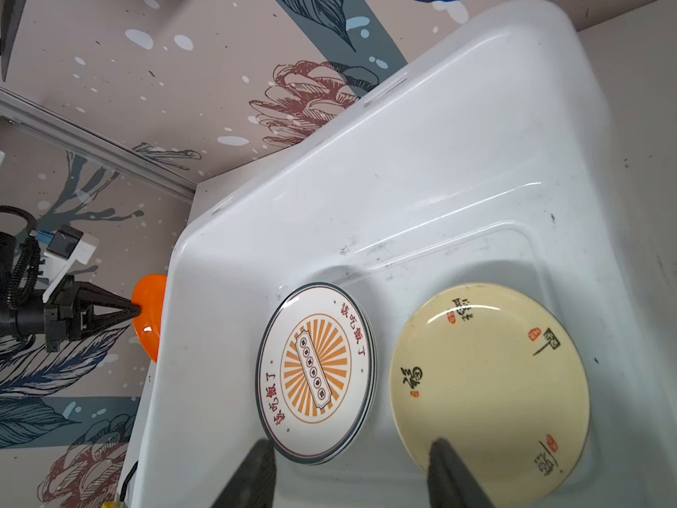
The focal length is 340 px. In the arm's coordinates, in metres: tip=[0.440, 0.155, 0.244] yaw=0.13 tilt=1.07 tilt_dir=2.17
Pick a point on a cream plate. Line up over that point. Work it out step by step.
Cream plate: at (489, 384)
Spot straight below the gripper: (536, 437)
Gap right in the picture ≈ -0.027 m
Gap up in the picture ≈ 0.035 m
Picture right, in the arm's axes = (cos(yaw), sin(yaw)) = (cos(0.13), sin(0.13)) = (0.992, 0.130)
Picture up, in the arm's axes = (-sin(yaw), cos(yaw)) = (-0.130, 0.992)
Move = gap right * picture right + gap up * picture up = -0.027 * (0.992, 0.130) + 0.035 * (-0.130, 0.992) = (-0.031, 0.031) m
New position = tip + move = (0.440, 0.155) + (-0.031, 0.031) = (0.409, 0.186) m
Distance to move = sqrt((-0.031)^2 + 0.031^2) = 0.044 m
Lined up before moving (within 0.02 m)? 0.044 >= 0.02, so no
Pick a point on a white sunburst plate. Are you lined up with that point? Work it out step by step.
White sunburst plate: at (313, 374)
Spot straight below the gripper: (536, 437)
Gap right in the picture ≈ -0.218 m
Gap up in the picture ≈ 0.059 m
Picture right, in the arm's axes = (cos(yaw), sin(yaw)) = (cos(0.13), sin(0.13)) = (0.992, 0.130)
Picture up, in the arm's axes = (-sin(yaw), cos(yaw)) = (-0.130, 0.992)
Move = gap right * picture right + gap up * picture up = -0.218 * (0.992, 0.130) + 0.059 * (-0.130, 0.992) = (-0.224, 0.030) m
New position = tip + move = (0.440, 0.155) + (-0.224, 0.030) = (0.216, 0.185) m
Distance to move = sqrt((-0.224)^2 + 0.030^2) = 0.226 m
Lined up (within 0.02 m)? 0.226 >= 0.02, so no
